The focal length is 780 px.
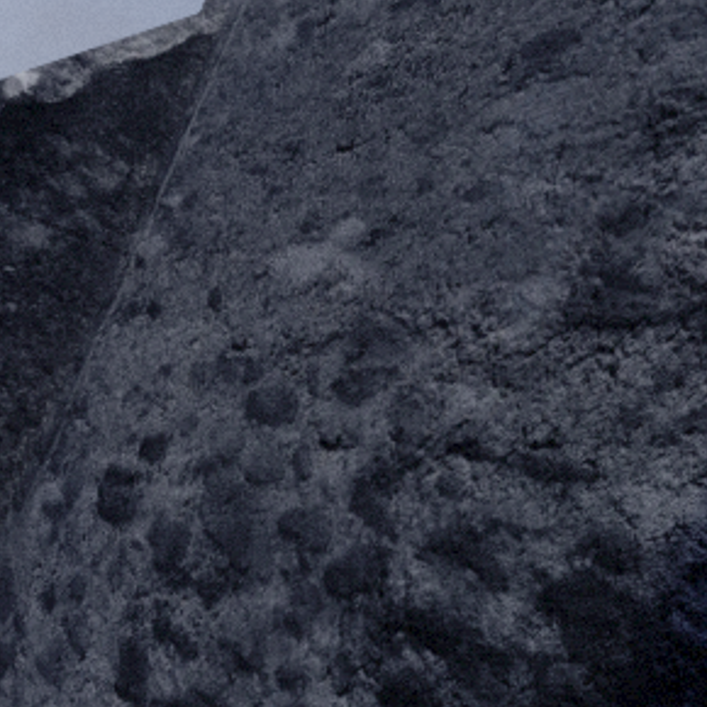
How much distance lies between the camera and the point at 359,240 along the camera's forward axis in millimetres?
2277

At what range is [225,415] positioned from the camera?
2.42 meters

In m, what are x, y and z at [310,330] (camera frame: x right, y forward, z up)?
(-0.13, 2.29, 0.07)

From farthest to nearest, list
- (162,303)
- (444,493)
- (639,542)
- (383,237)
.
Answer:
(162,303) → (383,237) → (444,493) → (639,542)

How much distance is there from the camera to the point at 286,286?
7.98 ft

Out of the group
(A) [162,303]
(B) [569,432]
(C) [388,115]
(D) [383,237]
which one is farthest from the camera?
(A) [162,303]

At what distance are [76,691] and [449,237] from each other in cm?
181

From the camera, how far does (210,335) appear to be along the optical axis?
103 inches

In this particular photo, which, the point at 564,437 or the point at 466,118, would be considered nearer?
the point at 564,437

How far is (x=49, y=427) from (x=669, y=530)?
2493mm

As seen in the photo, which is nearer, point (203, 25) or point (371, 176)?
point (371, 176)

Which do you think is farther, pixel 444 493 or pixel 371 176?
pixel 371 176

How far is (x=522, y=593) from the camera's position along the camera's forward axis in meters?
1.60

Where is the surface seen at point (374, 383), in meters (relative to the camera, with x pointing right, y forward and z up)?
(0.05, 2.05, -0.07)

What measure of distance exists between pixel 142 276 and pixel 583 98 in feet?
6.08

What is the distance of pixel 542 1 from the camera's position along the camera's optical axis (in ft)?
6.91

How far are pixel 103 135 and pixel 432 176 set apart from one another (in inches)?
68.9

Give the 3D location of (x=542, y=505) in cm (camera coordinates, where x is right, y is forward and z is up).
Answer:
(38, 163, -30)

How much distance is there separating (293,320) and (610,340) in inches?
39.4

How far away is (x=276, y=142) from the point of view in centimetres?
275

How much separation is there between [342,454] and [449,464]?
336 mm

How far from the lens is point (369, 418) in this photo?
2.02m

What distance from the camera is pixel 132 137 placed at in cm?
328
